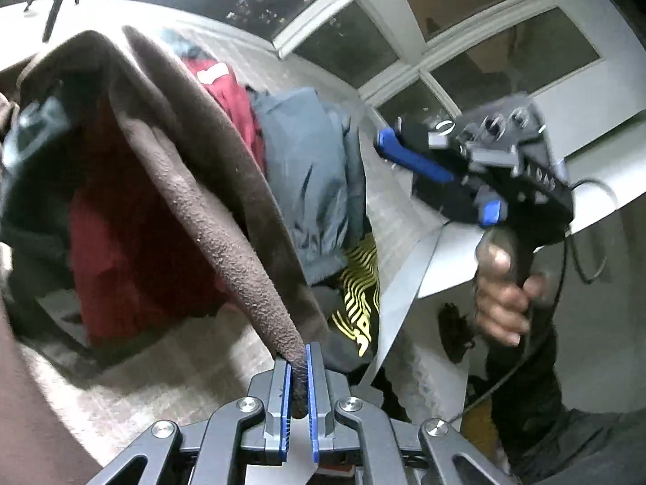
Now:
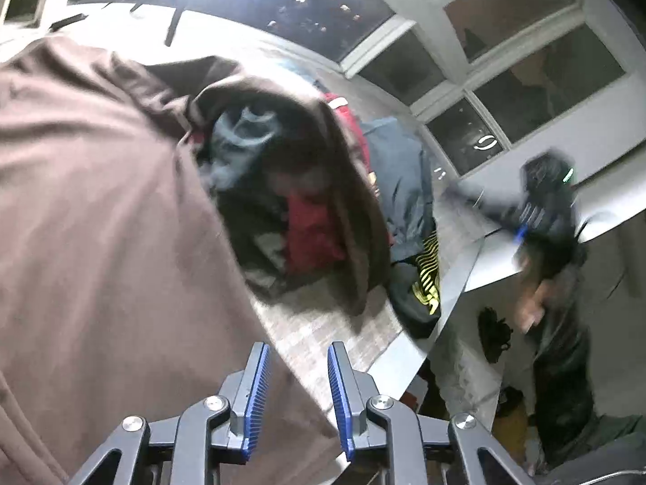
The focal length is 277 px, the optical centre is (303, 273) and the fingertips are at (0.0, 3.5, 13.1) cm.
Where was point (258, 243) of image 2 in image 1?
[44, 306]
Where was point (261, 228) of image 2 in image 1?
[48, 284]
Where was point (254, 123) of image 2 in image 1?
[28, 129]
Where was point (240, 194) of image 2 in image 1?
[18, 235]
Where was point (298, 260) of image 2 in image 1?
[97, 325]
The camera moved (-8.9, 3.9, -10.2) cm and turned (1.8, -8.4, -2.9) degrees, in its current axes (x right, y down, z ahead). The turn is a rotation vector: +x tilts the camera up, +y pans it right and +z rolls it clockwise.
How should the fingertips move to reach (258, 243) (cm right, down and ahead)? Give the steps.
In image 1: (44, 306)
Lens distortion: too large to triangulate
Depth: about 22.1 cm
Right of the camera = (x - centre x) * depth / focal length = (258 - 303) * 22.1 / 277 = -3.6 cm
Down from the camera = (y - centre y) * depth / focal length = (243 - 273) * 22.1 / 277 = -2.4 cm
Offset = (right, down, depth) - fingertips = (-3.6, -2.4, 22.1) - (0.0, 3.5, 13.1) = (-3.6, -5.9, 9.0) cm
If I closed now, would that point be between the fingertips? no
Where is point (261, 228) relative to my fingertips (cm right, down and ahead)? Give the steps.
In image 1: (48, 284)
Lens distortion: too large to triangulate
Depth: about 22.2 cm
Right of the camera = (x - centre x) * depth / focal length = (261 - 303) * 22.2 / 277 = -3.4 cm
Down from the camera = (y - centre y) * depth / focal length = (228 - 273) * 22.2 / 277 = -3.6 cm
Offset = (right, down, depth) - fingertips = (-3.4, -3.6, 22.2) - (0.0, 3.5, 13.1) = (-3.4, -7.1, 9.1) cm
If I closed now, would that point be between the fingertips? no
